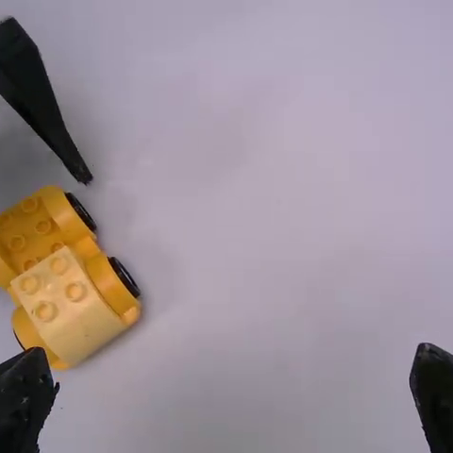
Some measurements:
Gripper needs to go left or right to reach the yellow wheeled build?
left
Along the gripper's pointing direction, how far is the fingertip plane from the yellow wheeled build? Answer in inches.
2.9
